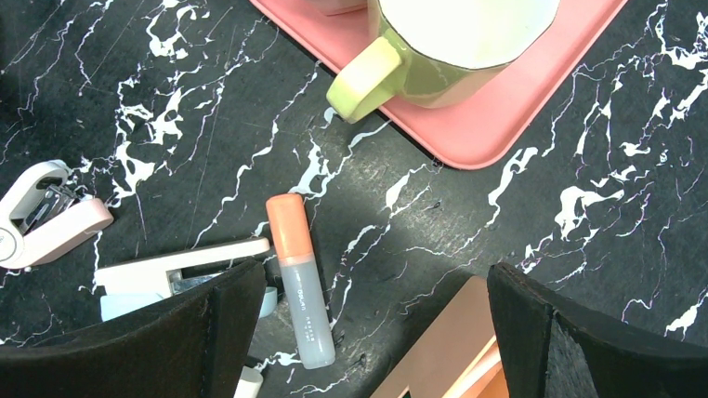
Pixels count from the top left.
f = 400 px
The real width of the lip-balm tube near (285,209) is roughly 2.3 cm.
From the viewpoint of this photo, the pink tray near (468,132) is 28.0 cm away.
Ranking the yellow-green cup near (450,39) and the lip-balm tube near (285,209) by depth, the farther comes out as the lip-balm tube.
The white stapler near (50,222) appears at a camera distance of 24.0 cm.
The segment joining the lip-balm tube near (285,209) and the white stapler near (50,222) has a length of 13.9 cm.
